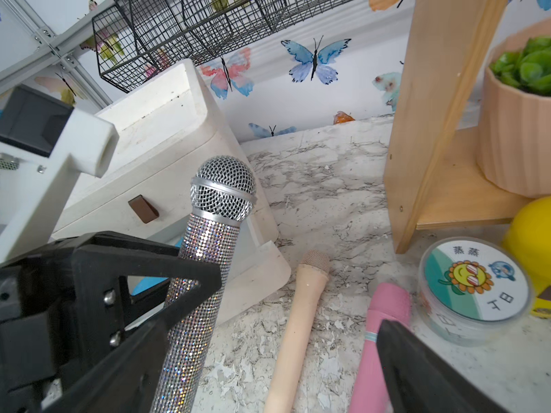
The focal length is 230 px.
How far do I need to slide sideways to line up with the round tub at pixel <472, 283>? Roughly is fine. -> right: 0.20 metres
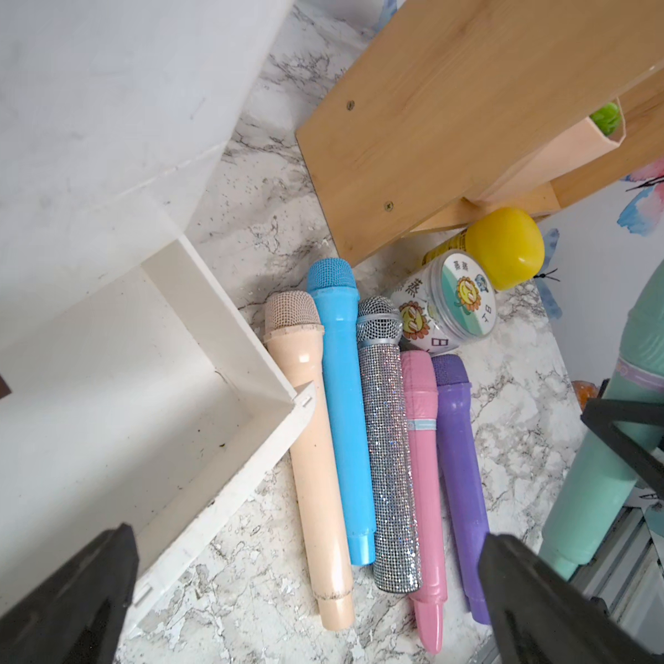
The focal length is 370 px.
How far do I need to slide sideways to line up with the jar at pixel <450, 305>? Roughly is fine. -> right: 0.12 metres
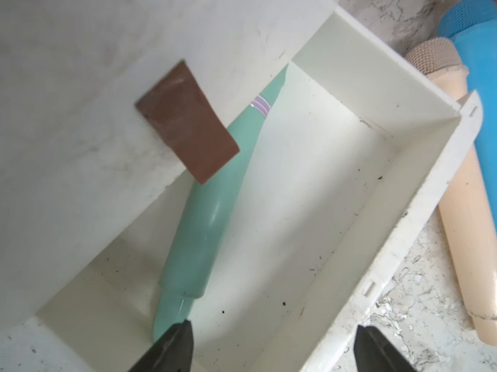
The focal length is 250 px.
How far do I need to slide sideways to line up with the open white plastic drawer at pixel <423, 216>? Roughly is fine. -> right: 0.08 metres
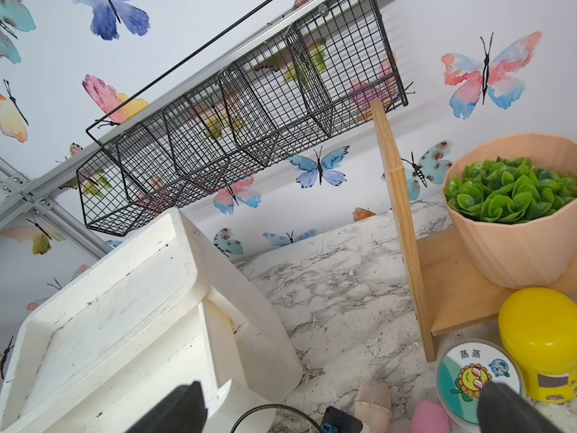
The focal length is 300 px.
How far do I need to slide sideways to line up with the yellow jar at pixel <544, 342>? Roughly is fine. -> right: 0.19 metres
